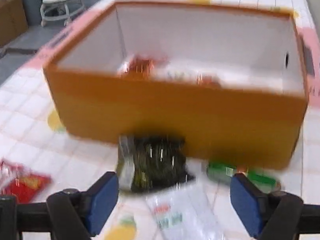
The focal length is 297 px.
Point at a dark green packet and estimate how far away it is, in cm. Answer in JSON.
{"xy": [149, 162], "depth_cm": 30.9}
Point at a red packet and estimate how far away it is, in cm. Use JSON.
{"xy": [9, 186], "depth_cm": 29.4}
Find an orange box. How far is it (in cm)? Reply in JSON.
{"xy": [180, 111], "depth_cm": 29.5}
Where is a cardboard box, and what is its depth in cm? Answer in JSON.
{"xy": [2, 24], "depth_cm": 146.1}
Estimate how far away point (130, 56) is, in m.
0.519
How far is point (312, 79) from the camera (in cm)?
44.9
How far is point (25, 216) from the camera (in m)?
0.080
